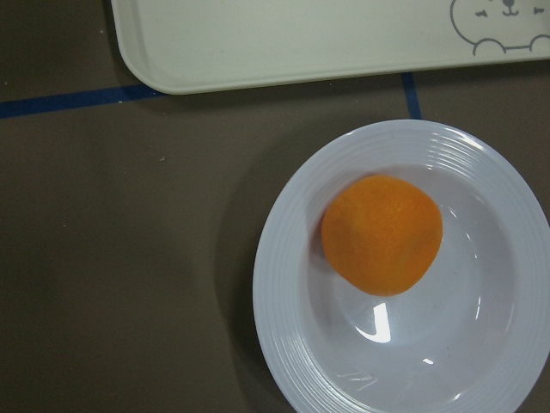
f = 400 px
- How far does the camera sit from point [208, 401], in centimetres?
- 26.5 cm.
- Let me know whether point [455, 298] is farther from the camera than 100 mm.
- Yes.
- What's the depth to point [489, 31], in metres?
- 0.323 m.
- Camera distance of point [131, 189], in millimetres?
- 261 mm.
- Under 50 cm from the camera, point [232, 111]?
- Yes.
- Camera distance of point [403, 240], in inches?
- 9.0 in.
